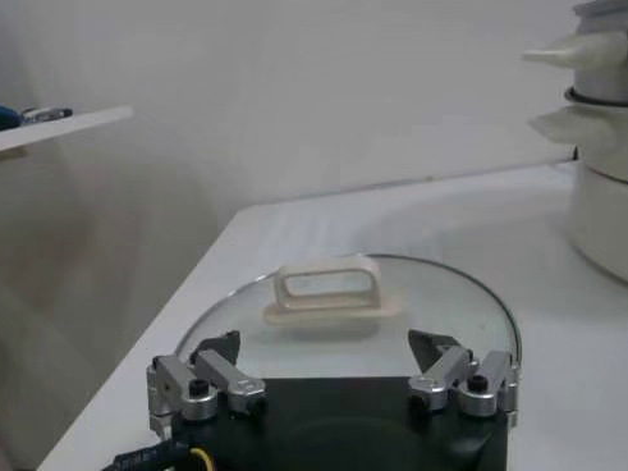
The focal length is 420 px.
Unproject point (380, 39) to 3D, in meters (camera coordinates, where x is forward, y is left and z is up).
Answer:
(0.640, -0.100, 0.297)

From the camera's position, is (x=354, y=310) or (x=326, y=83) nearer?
(x=354, y=310)

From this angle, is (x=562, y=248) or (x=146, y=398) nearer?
(x=146, y=398)

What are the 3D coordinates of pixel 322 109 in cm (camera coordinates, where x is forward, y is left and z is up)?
(68.8, -1.4, 20.5)

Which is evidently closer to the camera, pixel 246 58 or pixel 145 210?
pixel 246 58

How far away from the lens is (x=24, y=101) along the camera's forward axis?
28.96 inches

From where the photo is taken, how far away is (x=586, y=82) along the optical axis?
1.128ft

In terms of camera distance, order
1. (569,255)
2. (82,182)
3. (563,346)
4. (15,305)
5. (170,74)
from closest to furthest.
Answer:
(563,346) < (569,255) < (170,74) < (82,182) < (15,305)

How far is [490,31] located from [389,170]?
249mm

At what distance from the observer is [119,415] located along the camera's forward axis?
1.019ft

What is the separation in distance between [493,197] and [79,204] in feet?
2.405

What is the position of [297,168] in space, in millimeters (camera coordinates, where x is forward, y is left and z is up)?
(729, 29, 116)

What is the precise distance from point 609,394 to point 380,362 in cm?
14.4

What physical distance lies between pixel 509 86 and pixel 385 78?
0.188 m

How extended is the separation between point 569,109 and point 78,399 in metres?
1.138

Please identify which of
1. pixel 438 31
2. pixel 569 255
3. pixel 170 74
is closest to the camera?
pixel 569 255

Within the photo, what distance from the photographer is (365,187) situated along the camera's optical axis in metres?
0.728

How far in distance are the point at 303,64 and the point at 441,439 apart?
2.072 ft

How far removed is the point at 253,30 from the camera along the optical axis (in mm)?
653

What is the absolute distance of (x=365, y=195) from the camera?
2.294ft

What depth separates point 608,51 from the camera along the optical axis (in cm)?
29.7

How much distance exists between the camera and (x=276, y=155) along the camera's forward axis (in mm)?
724

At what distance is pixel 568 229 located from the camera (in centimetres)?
45.9
